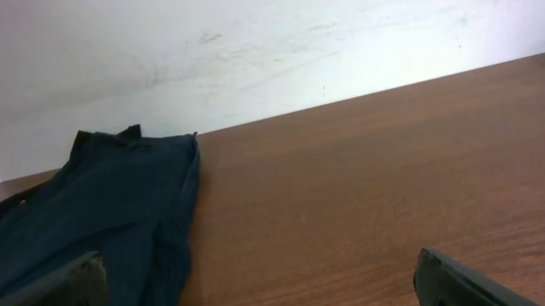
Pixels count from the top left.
Can you measure the shorts seen at x=95, y=222 to pixel x=170, y=259? About 10.3 centimeters
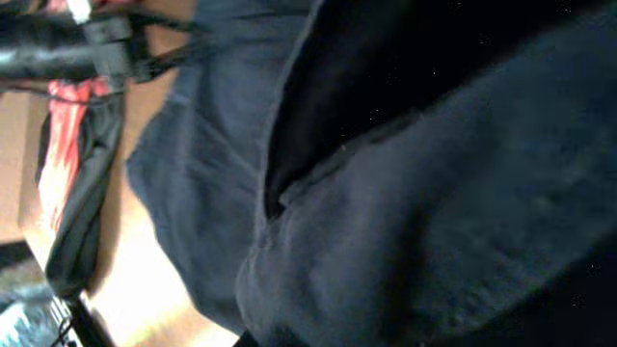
Can you measure pixel x=170, y=25 to the red T-shirt seen at x=67, y=125? About 31.2 centimeters
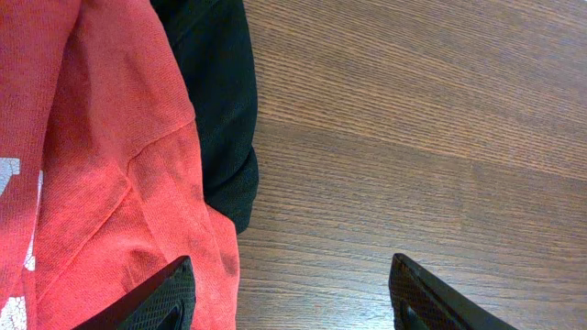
Can you measure the red T-shirt seen at x=93, y=165 to pixel x=559, y=49? About 33.5 centimeters
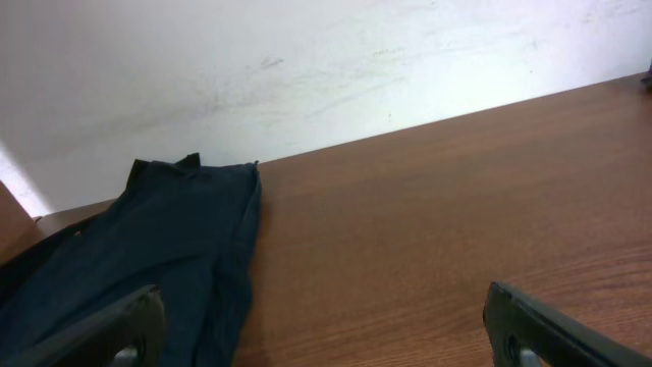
Can you measure the white wall seen at x=307, y=51 to pixel x=325, y=286? About 38.9 centimeters
